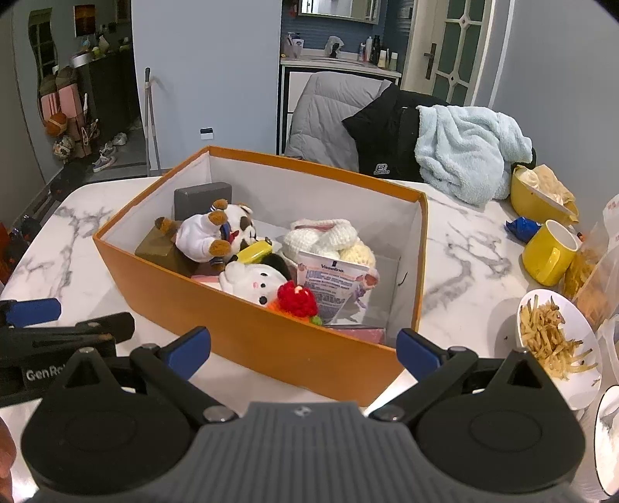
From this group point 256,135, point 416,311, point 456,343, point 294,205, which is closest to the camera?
point 416,311

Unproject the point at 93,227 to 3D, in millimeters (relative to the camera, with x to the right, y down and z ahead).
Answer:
(-373, -59, 412)

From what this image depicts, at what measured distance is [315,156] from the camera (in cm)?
88.1

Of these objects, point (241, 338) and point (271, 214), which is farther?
point (271, 214)

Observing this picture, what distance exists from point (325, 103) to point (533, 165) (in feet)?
2.102

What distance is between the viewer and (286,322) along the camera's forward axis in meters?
0.187

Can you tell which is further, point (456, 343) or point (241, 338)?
point (456, 343)

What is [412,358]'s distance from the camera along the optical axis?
11.3 cm

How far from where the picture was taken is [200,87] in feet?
4.886

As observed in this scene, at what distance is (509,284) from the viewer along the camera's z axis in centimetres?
38.4

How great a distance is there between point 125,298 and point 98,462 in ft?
1.005

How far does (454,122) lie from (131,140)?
3081 millimetres

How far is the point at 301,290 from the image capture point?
232mm

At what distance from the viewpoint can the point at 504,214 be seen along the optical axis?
1.736 feet

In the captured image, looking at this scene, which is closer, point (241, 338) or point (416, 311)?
point (416, 311)

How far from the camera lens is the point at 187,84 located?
1451mm

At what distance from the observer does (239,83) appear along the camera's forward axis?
1516mm

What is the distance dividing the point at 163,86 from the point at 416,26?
63.59 inches

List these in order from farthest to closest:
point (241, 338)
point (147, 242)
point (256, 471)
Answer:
point (147, 242) > point (241, 338) > point (256, 471)

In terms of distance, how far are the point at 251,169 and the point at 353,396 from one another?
0.991 feet

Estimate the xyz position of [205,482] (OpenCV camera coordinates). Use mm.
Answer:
(-16, 36, 35)

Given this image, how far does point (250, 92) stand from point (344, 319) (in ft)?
5.616

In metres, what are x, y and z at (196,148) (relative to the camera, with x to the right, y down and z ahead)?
(-0.738, -0.772, 1.792)
